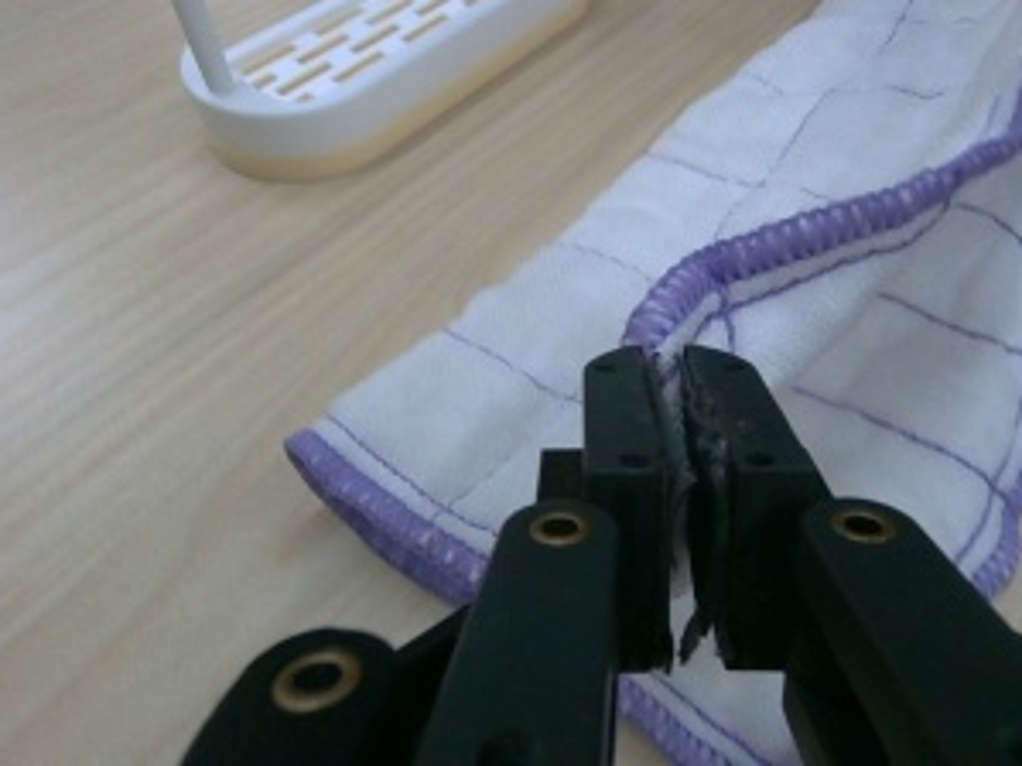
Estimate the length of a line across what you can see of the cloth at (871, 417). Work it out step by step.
True size ≈ 14.9 cm
Endpoints: (651, 152), (1007, 581)
Size in pixels = √((1007 - 651)² + (581 - 152)²) = 557 px
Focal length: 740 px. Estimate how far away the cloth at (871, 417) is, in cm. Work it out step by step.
Distance from the camera = focal length × true size / size in pixels = 740 × 14.9 / 557 = 19.8 cm
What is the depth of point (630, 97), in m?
0.261
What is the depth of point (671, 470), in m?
0.084
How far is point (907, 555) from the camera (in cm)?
6.5
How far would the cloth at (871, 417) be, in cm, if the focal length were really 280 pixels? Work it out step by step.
Distance from the camera = focal length × true size / size in pixels = 280 × 14.9 / 557 = 7.5 cm
